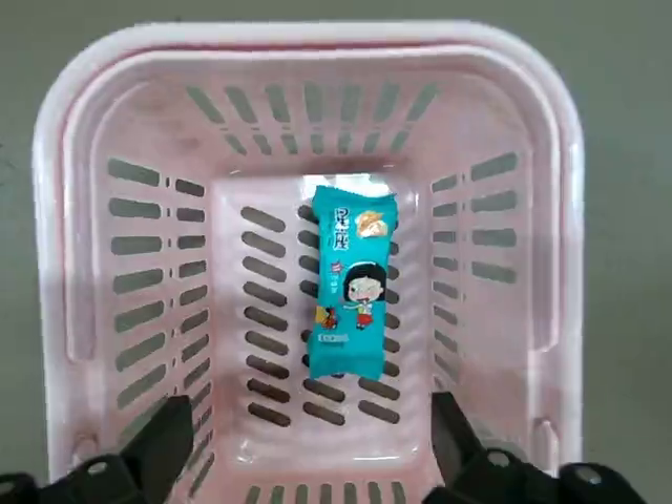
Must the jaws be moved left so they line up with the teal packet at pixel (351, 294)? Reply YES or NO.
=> NO
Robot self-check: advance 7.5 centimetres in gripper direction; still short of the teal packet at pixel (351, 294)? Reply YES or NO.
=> YES
